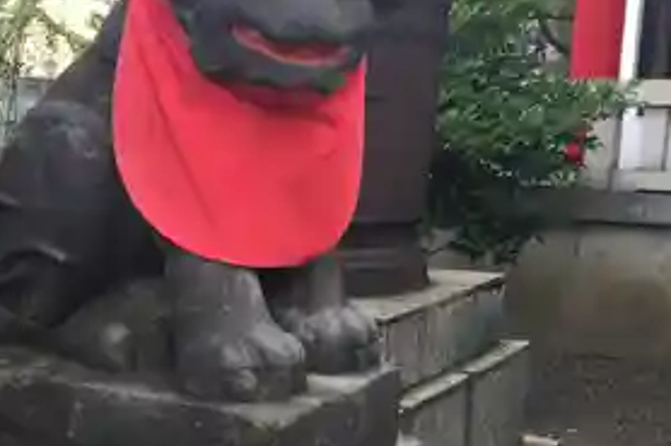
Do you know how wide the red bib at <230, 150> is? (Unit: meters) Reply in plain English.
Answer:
From the image, the width of the red bib at <230, 150> is estimated at 0.35 meters.
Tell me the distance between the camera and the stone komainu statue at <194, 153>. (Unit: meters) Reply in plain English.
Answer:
The z-distance from the camera to the stone komainu statue at <194, 153> is 2.24 meters.
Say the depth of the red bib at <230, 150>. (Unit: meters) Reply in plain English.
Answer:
From the viewpoint of this photo, the red bib at <230, 150> is 2.24 meters away.
